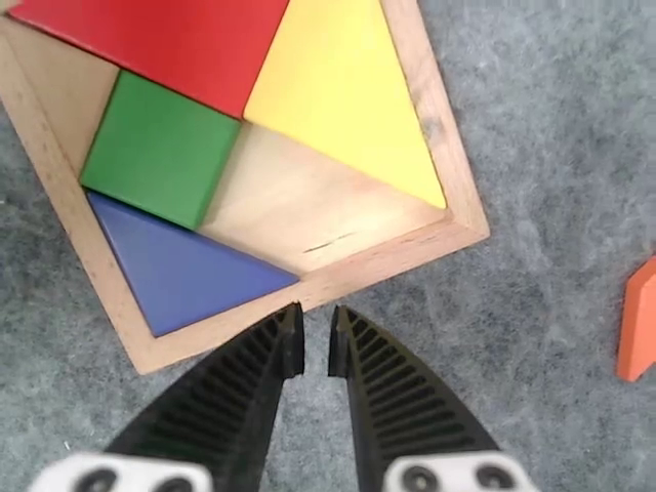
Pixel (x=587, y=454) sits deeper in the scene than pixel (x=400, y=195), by 2.4 cm.
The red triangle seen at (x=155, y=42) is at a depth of 13.1 cm.
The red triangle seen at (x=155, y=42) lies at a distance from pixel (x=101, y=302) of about 7.8 cm.
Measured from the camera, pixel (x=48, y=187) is 13.6 cm away.
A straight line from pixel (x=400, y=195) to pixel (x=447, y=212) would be 1.6 cm long.
